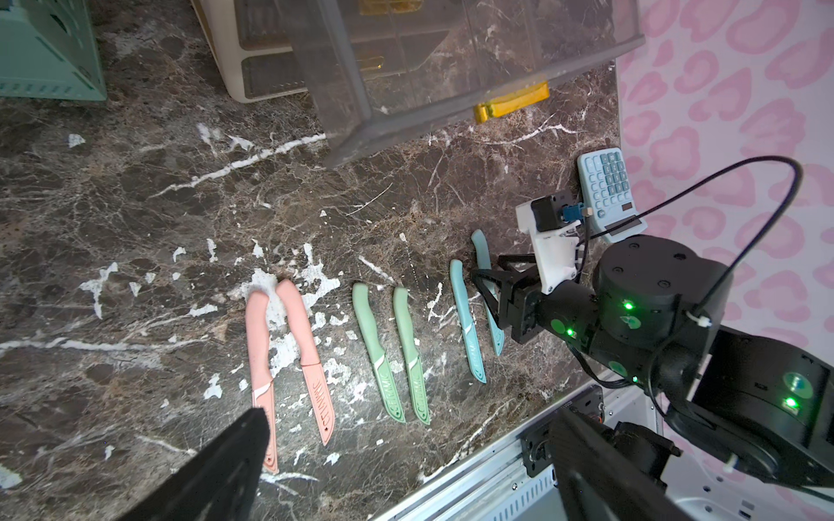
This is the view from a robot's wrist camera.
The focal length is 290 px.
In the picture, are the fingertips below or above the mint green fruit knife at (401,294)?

Below.

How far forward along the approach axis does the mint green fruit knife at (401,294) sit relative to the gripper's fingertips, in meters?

0.223 meters.

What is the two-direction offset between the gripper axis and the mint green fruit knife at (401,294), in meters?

Left by 0.007 meters; down by 0.098 meters.

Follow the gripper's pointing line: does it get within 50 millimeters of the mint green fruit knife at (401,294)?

No.

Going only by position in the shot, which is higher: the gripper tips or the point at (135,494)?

The gripper tips.

